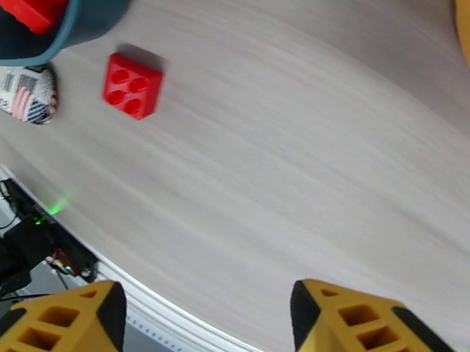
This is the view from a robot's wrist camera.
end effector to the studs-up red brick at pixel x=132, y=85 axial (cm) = 12.9
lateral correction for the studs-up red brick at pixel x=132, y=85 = left
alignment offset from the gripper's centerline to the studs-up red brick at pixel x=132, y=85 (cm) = 5.5 to the left, 3.8 up
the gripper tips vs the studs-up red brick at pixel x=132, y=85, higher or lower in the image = lower
